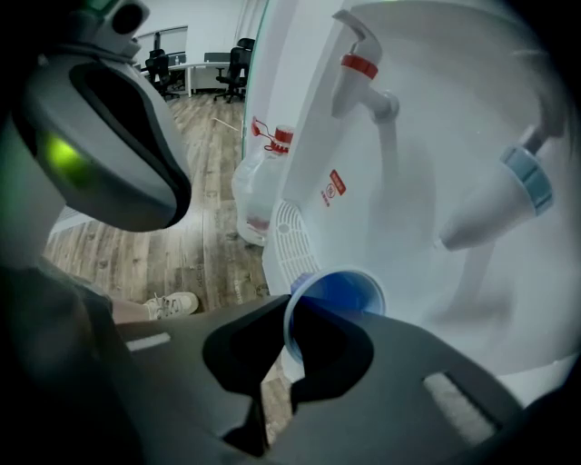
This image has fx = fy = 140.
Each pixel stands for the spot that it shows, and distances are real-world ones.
Q1. Distance from the point at 349,195 to the point at 359,220?
A1. Approx. 29 millimeters.

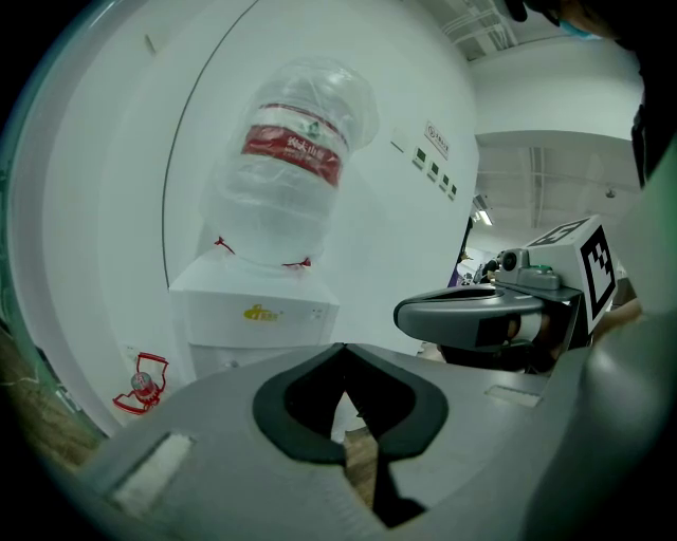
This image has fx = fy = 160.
Q2. Distance from the point at 281,291 to the point at 440,231?
A2. Approx. 991 millimeters.

